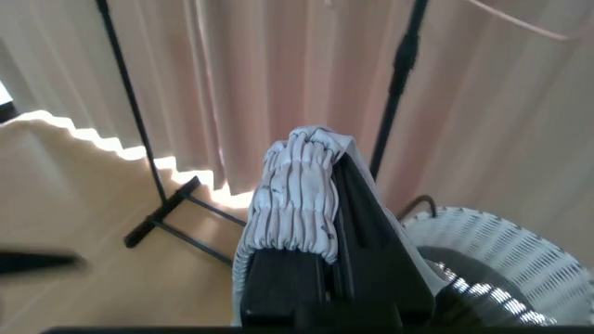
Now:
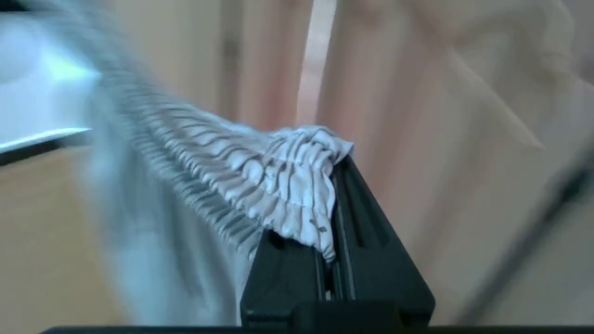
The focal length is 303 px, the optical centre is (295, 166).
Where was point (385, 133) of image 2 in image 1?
[283, 52]
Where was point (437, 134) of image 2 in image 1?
[324, 42]
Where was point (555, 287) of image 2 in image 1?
[447, 168]
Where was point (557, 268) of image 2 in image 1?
[446, 151]
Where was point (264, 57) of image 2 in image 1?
out of view
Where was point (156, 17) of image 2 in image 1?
out of view
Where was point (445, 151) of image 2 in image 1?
[335, 58]
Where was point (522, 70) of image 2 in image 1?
out of view
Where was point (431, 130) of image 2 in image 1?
[319, 39]
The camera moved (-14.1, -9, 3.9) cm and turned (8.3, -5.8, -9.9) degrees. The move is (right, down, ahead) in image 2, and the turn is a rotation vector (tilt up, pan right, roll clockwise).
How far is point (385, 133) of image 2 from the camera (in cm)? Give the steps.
Match in image 1: (283, 52)
Lens distortion: small
With the camera's turn undone = (283, 52) rotated by (-8.3, 5.8, 9.9) degrees = (329, 102)
Shift in x = 329 - 385 = -56 px
Pixels from centre = 329 - 295 = 34 px
Depth = (focal length * move right - pixels from centre * move ahead) / shift = (303 * (-14.1) - 34 * 3.9) / (-56) = (-4272.3 - 132.6) / (-56) = -4404.9 / (-56) = 78.7 cm
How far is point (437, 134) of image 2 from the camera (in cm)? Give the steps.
Match in image 1: (324, 42)
Lens distortion: small
With the camera's turn undone = (324, 42) rotated by (-8.3, 5.8, 9.9) degrees = (370, 98)
Shift in x = 370 - 437 = -67 px
Pixels from centre = 370 - 295 = 75 px
Depth = (focal length * move right - pixels from centre * move ahead) / shift = (303 * (-14.1) - 75 * 3.9) / (-67) = (-4272.3 - 292.5) / (-67) = -4564.8 / (-67) = 68.1 cm
